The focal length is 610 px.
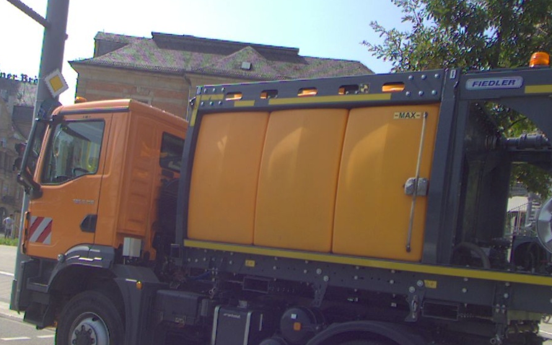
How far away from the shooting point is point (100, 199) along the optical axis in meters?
6.32

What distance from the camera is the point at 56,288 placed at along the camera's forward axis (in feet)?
21.1

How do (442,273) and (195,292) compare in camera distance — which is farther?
(195,292)

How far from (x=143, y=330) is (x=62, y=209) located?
5.63 feet

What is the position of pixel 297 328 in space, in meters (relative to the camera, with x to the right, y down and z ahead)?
(0.17, 1.24, 4.97)

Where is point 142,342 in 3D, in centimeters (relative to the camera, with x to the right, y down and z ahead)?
(-131, 159, 576)

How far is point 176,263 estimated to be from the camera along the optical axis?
22.8 feet

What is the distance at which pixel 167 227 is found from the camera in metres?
6.58

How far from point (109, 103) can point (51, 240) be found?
159 centimetres

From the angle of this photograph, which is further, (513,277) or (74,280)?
(74,280)

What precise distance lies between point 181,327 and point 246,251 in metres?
1.16

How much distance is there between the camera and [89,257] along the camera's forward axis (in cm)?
620

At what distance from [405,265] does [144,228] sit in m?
3.06

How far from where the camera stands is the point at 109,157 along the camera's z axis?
637 centimetres

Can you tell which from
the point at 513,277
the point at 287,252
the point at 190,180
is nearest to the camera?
the point at 513,277

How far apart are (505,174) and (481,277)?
2.48 metres

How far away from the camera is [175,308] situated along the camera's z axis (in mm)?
5627

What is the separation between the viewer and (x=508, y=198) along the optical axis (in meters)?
6.49

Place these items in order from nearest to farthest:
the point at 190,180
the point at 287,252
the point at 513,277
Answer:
the point at 513,277 → the point at 287,252 → the point at 190,180

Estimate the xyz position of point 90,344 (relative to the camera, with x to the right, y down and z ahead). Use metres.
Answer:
(-1.89, 1.66, 5.91)

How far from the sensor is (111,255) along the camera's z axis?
6.02 meters

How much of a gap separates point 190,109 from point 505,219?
3369 mm

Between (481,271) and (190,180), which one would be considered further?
(190,180)
